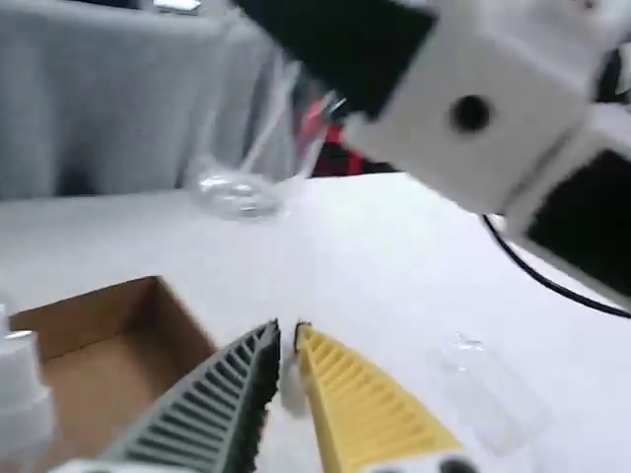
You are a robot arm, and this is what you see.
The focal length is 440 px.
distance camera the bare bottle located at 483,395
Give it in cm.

36.7

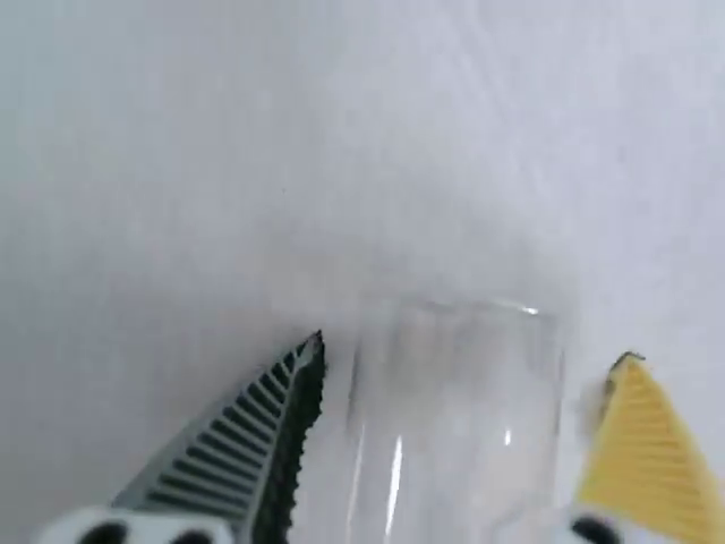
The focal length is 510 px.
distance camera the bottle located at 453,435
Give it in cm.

12.2

